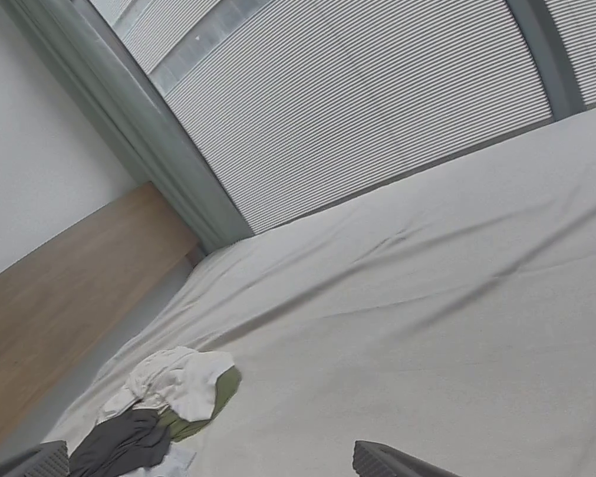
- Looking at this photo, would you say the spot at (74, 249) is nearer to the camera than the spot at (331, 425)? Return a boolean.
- false
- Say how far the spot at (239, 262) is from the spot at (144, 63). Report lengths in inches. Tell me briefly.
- It comes to 41.6 in.
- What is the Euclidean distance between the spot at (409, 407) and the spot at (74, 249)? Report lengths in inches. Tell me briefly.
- About 44.1 in apart.
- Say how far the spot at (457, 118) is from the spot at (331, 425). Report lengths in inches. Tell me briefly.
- Roughly 43.8 in in a straight line.
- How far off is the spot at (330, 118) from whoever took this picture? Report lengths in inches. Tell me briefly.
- Its depth is about 47.0 in.
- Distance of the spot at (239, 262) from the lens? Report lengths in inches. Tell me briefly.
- 44.8 in or so.
